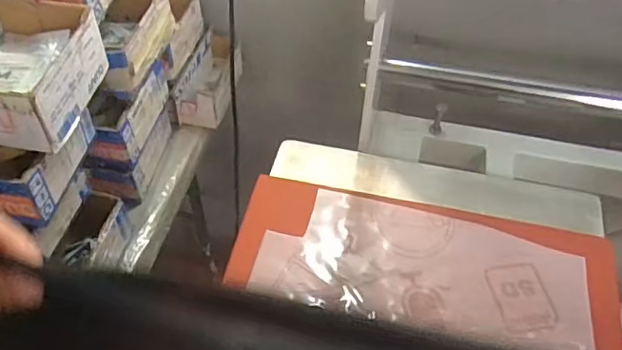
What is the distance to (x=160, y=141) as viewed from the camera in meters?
0.861

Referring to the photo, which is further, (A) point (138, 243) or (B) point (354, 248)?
(A) point (138, 243)

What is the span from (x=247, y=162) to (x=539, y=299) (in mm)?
586

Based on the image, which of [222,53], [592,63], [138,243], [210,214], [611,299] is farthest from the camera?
[210,214]

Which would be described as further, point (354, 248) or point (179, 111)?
point (179, 111)

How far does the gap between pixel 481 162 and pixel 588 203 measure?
21.9 cm

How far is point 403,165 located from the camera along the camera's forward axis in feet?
2.428

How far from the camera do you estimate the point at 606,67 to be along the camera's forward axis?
887 mm

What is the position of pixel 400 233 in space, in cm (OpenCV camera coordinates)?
(10.1, 6.7, 63.6)

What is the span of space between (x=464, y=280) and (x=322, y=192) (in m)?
0.191

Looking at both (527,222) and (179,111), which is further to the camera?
(179,111)

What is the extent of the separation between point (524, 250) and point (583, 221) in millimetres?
97

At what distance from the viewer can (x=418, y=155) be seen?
0.891 metres

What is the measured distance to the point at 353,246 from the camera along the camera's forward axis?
63.1 cm

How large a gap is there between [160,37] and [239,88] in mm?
251

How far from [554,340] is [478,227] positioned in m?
0.142

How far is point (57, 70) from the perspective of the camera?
0.532 m

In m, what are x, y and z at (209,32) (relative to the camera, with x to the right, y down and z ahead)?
(-0.183, -0.255, 0.976)

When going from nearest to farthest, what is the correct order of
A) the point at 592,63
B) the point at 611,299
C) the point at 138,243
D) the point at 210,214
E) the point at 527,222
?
the point at 611,299, the point at 527,222, the point at 138,243, the point at 592,63, the point at 210,214

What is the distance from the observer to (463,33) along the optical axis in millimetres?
913

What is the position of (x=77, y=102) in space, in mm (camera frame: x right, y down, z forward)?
(-257, -80, 583)

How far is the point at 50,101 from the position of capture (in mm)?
529

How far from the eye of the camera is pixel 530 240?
2.101 feet
